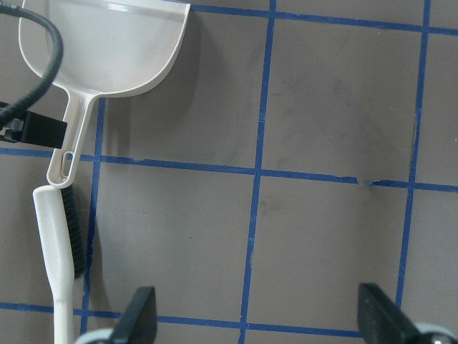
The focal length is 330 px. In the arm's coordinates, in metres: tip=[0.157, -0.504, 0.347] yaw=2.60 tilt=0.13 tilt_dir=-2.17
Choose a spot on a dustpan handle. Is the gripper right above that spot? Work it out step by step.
Dustpan handle: pixel (66, 158)
Spot straight below the gripper: (238, 217)
Error right in the image: about -0.236 m
Error up in the image: about 0.090 m
Image right, in the arm's axes = (cos(yaw), sin(yaw)) = (cos(2.60), sin(2.60)) = (-0.857, 0.516)
Image up, in the arm's axes = (-sin(yaw), cos(yaw)) = (-0.516, -0.857)
Move = error right * image right + error up * image up = -0.236 * (-0.857, 0.516) + 0.090 * (-0.516, -0.857) = (0.156, -0.199) m
Goal = tip + move = (0.157, -0.504) + (0.156, -0.199) = (0.313, -0.703) m
Length of the move = sqrt(0.156^2 + (-0.199)^2) = 0.253 m
Lined up (within 0.02 m)? 0.253 >= 0.02, so no
